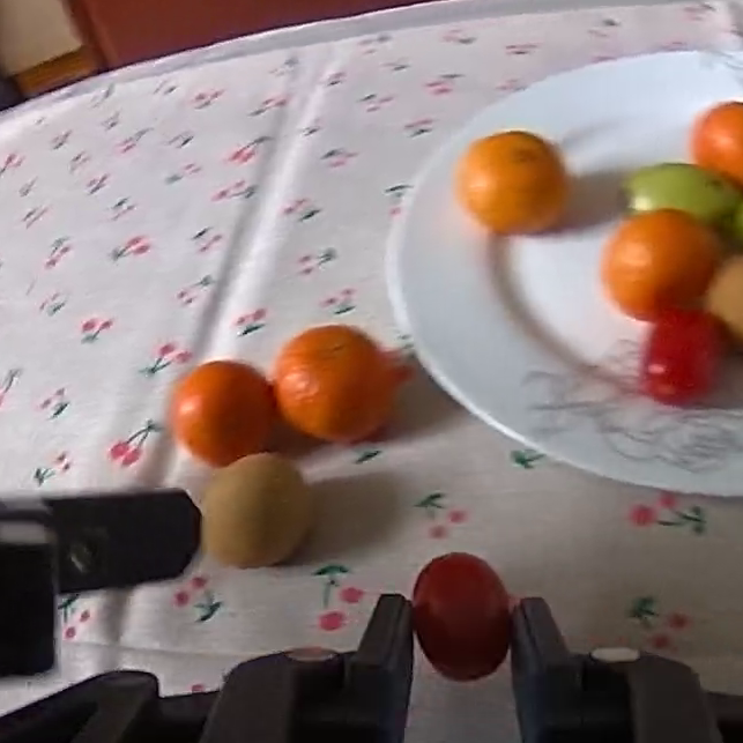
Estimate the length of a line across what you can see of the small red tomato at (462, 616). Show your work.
Physical span ≈ 2.2 cm
Edge pixels: (462, 552), (462, 681)
Span in the image = 681 - 552 = 129 px
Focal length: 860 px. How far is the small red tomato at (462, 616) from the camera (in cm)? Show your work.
Distance from the camera = focal length · physical span / span in the image = 860 · 2.2 / 129 = 14.7 cm
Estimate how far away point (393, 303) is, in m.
0.247
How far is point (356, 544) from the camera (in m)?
0.215
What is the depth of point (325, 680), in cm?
9.9
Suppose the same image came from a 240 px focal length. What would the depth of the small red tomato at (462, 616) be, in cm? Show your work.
Distance from the camera = focal length · physical span / span in the image = 240 · 2.2 / 129 = 4.1 cm
